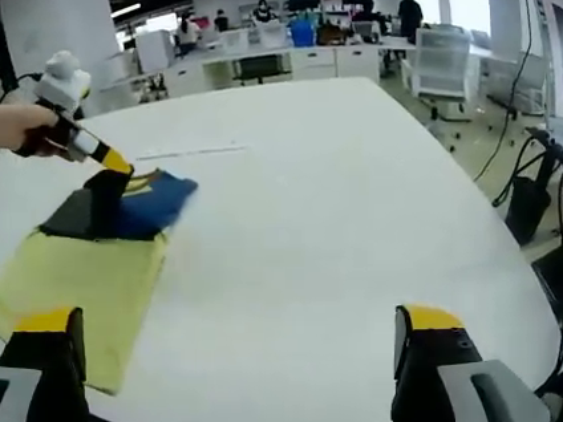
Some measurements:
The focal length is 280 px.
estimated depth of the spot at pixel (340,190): 45.4 cm
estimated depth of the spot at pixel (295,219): 40.9 cm
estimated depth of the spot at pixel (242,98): 95.6 cm
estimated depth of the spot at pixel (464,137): 215.7 cm
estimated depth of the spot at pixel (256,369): 23.9 cm
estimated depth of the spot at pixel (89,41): 220.5 cm
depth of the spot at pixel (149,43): 207.3 cm
